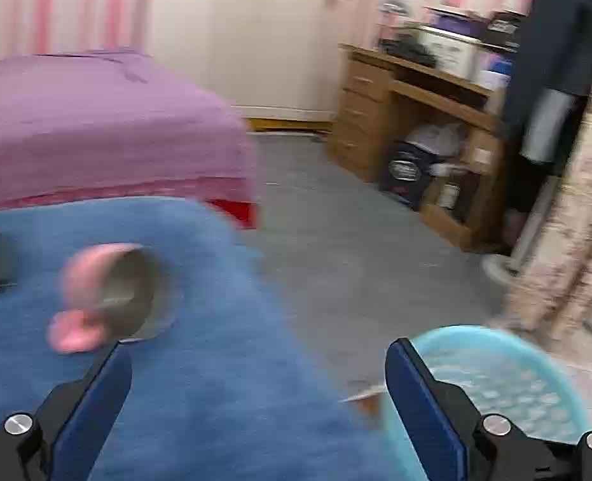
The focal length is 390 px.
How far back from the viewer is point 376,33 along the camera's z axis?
2.364 meters

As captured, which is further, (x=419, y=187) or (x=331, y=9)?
(x=331, y=9)

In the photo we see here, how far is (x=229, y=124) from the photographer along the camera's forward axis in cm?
105.1

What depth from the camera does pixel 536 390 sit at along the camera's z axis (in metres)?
0.377

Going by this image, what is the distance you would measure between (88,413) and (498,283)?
68.18 inches

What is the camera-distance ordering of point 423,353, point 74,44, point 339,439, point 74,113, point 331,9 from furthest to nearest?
point 331,9
point 74,44
point 74,113
point 423,353
point 339,439

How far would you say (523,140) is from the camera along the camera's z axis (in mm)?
1325

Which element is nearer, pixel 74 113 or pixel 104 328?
pixel 104 328

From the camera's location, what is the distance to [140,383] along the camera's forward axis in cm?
26.1

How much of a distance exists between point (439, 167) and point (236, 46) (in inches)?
56.92

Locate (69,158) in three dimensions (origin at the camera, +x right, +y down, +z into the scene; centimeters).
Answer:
(-55.4, -20.7, 84.1)

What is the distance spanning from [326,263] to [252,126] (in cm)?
154.4

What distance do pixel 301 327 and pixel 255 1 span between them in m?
2.078

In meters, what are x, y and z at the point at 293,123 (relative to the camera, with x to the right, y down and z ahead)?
(-0.009, -0.849, 2.784)

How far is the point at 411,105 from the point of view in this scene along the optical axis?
201.2 centimetres

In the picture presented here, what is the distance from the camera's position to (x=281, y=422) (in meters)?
0.264

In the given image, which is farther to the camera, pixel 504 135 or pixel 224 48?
pixel 224 48

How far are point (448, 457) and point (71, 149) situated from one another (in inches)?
39.31

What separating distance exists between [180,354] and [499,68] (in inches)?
79.91

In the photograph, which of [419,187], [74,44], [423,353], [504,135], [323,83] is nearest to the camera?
[423,353]

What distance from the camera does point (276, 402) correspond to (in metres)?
0.278

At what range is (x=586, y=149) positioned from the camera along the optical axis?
934 millimetres

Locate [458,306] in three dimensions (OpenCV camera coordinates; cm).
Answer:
(59.2, 23.5, 132.3)
